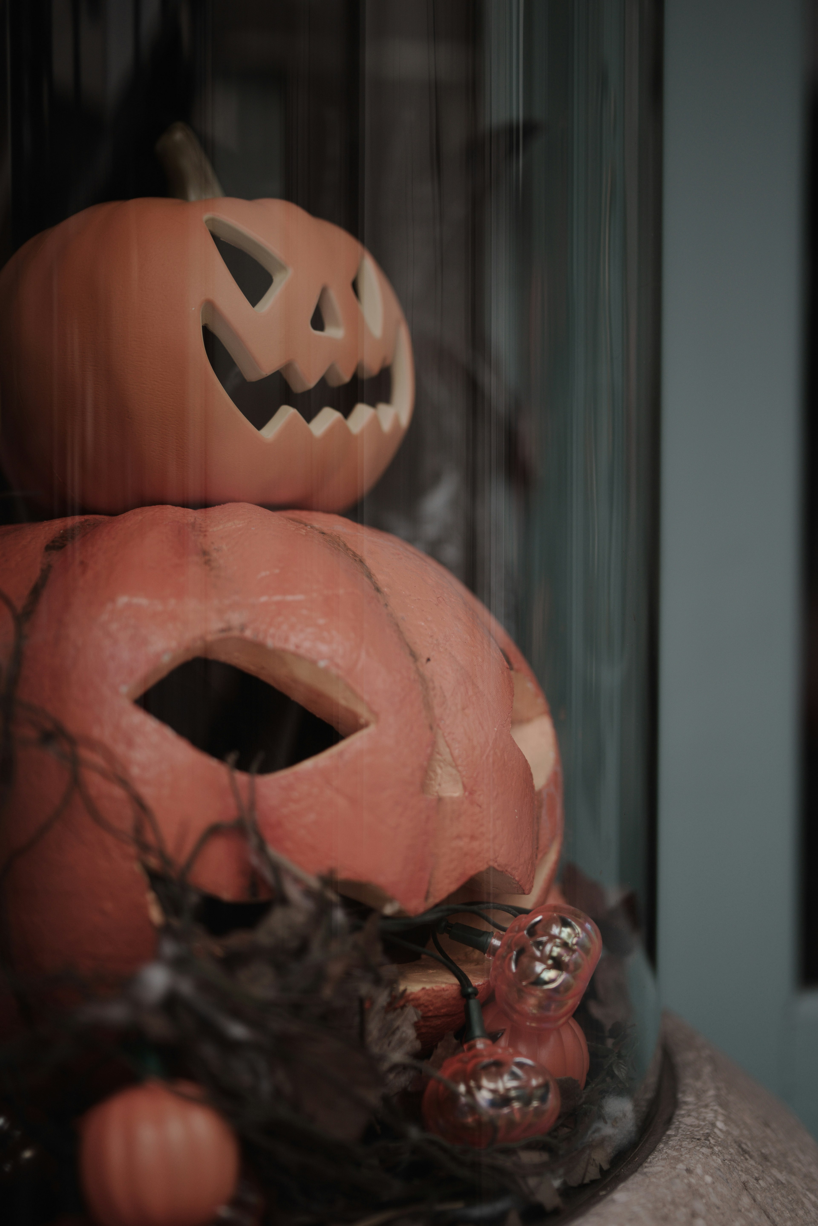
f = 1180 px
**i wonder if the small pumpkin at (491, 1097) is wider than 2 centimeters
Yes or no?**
yes

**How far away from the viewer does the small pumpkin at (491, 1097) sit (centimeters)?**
The camera sees the small pumpkin at (491, 1097) at a depth of 30.0 centimeters.

